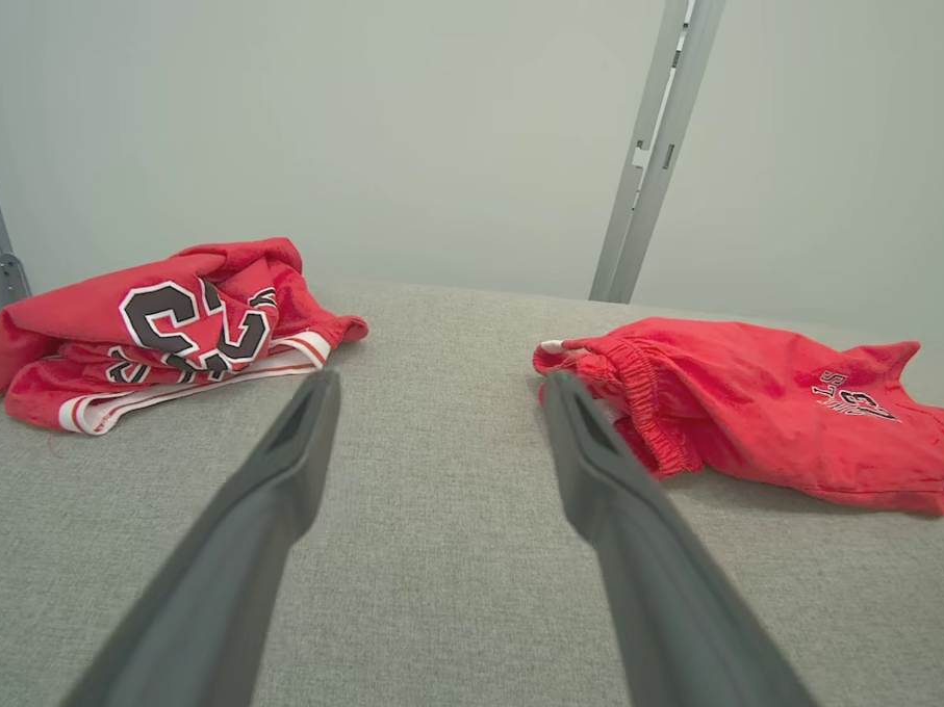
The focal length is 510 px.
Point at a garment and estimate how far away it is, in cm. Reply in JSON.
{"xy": [187, 323], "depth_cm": 31.9}
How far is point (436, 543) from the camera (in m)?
0.255
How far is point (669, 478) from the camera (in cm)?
30.2
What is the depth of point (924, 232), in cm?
79.5
